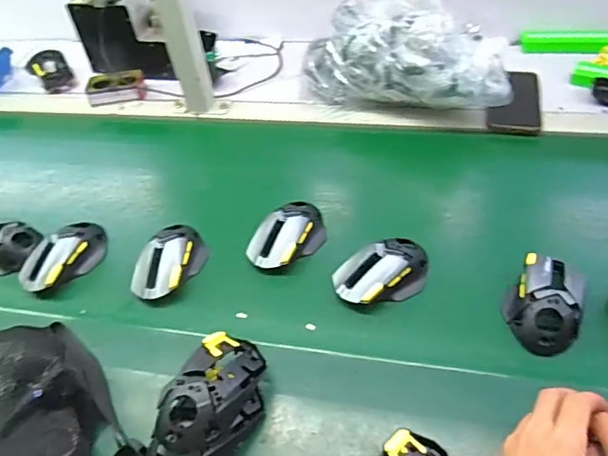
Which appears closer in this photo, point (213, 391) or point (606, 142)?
point (213, 391)

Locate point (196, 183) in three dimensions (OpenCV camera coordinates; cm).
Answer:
(-21.2, -8.8, 100.1)

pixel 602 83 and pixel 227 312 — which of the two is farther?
pixel 602 83

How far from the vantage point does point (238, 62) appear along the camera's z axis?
37.77 inches

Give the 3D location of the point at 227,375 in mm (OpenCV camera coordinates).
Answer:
(-68, 132, 461)

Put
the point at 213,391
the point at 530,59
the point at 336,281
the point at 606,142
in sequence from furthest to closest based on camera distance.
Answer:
the point at 530,59, the point at 606,142, the point at 336,281, the point at 213,391

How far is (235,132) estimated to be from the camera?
38.18 inches

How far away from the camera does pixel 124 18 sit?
0.869 meters

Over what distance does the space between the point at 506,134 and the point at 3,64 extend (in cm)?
93.6

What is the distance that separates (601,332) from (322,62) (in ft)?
1.717

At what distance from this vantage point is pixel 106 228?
2.345 feet

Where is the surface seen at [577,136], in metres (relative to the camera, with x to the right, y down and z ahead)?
(0.389, -0.130, 0.718)

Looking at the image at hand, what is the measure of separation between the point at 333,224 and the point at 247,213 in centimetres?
17.2

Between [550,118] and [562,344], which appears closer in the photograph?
[562,344]

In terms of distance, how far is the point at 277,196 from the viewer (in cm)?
99.7

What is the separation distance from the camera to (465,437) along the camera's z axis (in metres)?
0.481

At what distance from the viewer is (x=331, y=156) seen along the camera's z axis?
940 mm

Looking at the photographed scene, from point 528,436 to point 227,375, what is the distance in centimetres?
24.8

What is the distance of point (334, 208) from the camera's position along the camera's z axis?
98.5 centimetres

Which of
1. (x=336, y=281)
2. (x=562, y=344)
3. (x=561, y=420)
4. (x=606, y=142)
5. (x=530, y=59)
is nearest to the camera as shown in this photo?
(x=561, y=420)

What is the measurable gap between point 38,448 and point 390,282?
0.370m

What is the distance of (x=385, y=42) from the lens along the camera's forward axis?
71.3cm

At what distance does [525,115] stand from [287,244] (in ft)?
1.381
